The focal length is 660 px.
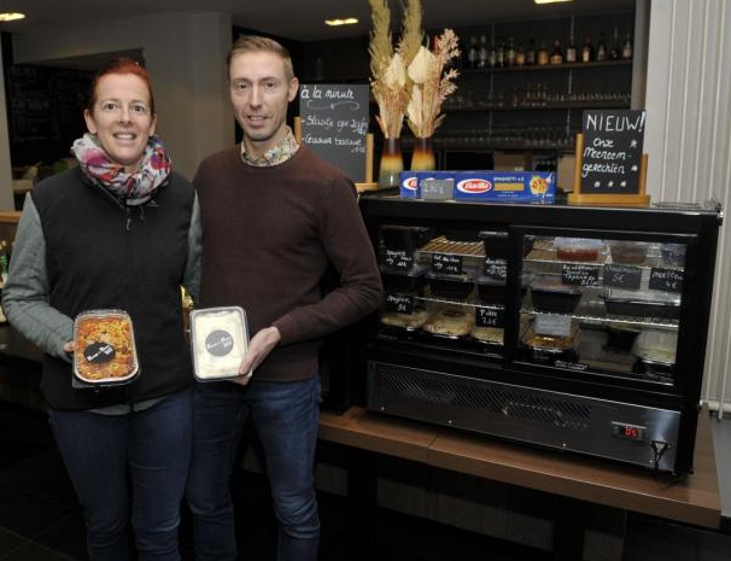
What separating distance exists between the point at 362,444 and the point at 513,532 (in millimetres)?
929

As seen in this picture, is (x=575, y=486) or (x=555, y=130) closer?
(x=575, y=486)

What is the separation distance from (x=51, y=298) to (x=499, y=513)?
1877 mm

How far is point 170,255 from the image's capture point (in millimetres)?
1667

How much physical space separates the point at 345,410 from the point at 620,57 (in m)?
5.51

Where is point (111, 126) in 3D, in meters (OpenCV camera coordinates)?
(-0.61, -0.37, 1.57)

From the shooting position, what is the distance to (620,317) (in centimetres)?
187

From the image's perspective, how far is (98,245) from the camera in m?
1.58

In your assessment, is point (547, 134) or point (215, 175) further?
point (547, 134)

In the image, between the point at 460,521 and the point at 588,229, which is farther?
the point at 460,521

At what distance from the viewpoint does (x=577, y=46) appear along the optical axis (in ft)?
22.1

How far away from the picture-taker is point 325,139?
2.33 m

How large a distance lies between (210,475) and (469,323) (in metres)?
0.91

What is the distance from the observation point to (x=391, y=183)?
2346 millimetres

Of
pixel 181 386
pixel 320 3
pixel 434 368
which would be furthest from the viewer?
pixel 320 3

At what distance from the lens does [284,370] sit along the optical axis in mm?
1740

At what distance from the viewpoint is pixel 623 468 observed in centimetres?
184

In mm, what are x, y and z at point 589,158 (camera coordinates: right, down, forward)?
(639, -348, 1875)

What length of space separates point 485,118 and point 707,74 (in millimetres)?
4965

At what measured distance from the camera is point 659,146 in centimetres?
255

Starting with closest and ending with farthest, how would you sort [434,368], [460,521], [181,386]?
[181,386]
[434,368]
[460,521]

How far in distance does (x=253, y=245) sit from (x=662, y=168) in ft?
5.60

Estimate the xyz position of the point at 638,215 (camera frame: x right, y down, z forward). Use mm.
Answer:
(700, -167, 1682)
